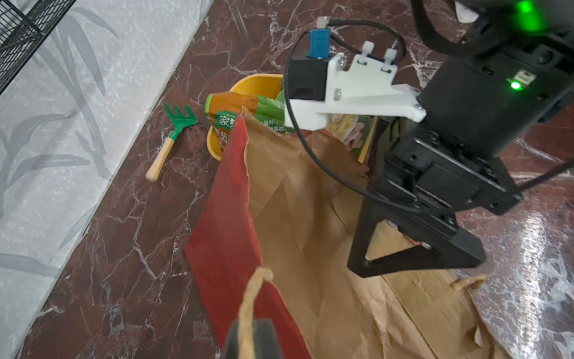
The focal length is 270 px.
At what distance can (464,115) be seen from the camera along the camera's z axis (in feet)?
0.56

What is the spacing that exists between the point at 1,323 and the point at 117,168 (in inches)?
12.78

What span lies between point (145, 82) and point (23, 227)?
37.3 cm

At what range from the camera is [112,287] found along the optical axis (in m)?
0.43

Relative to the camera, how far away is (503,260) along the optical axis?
0.34 meters

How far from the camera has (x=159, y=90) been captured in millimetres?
632

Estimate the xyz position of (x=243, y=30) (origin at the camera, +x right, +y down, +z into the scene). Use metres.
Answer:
(-0.107, -0.329, 0.639)

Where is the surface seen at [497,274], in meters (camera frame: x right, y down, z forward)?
(0.226, 0.097, 0.335)

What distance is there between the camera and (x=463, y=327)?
272 millimetres

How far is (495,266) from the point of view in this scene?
33.8 cm

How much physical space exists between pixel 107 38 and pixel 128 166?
248 millimetres

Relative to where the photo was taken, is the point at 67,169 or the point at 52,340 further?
the point at 67,169

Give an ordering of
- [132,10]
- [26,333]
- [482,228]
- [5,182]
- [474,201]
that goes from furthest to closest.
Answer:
[132,10] > [26,333] > [5,182] > [482,228] > [474,201]

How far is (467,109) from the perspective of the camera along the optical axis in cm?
16.8

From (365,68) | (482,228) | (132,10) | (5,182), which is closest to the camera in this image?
(365,68)

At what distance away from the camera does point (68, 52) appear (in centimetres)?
45.6

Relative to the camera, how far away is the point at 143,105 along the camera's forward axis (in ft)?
2.01

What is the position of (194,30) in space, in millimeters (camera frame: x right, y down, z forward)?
(-253, -376, 712)

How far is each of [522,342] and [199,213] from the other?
1.385 ft

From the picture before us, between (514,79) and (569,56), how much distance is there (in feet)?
0.07

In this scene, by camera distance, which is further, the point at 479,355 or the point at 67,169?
the point at 67,169

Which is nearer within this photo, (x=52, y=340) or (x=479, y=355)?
(x=479, y=355)

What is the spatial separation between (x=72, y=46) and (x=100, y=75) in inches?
2.55
